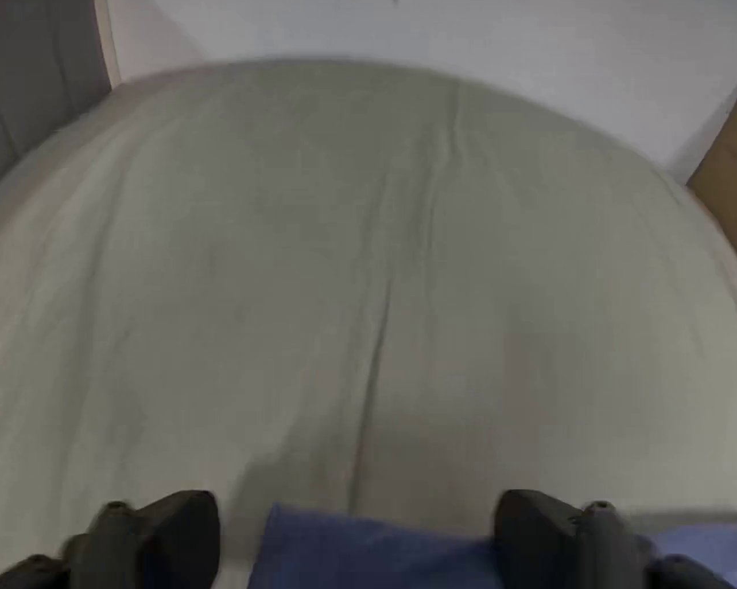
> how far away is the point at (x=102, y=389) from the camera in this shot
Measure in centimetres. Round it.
10 cm
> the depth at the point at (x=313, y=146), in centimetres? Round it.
24 cm
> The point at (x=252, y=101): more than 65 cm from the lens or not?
no
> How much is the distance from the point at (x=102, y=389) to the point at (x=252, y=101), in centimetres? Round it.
32 cm
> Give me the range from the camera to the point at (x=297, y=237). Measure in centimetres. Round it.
17 cm
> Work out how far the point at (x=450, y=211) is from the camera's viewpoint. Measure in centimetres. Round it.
21 cm
